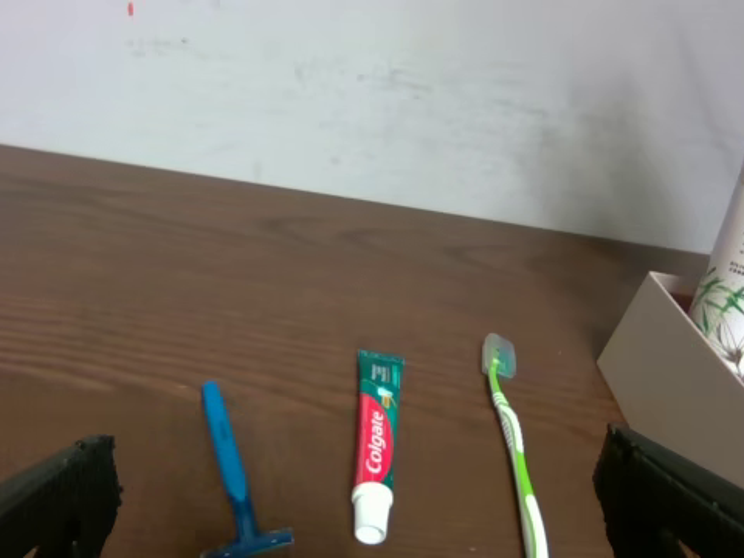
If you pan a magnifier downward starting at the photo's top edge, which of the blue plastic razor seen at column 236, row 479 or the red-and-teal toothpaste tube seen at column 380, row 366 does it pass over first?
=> the red-and-teal toothpaste tube
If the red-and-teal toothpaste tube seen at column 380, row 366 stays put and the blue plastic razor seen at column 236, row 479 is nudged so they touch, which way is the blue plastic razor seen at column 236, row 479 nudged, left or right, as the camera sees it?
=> right
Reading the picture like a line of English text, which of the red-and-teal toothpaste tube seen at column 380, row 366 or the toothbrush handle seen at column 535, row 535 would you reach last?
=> the toothbrush handle
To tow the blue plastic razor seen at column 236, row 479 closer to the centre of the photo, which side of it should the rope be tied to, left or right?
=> right
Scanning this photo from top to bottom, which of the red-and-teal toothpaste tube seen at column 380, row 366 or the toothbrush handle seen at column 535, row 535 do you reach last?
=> the toothbrush handle
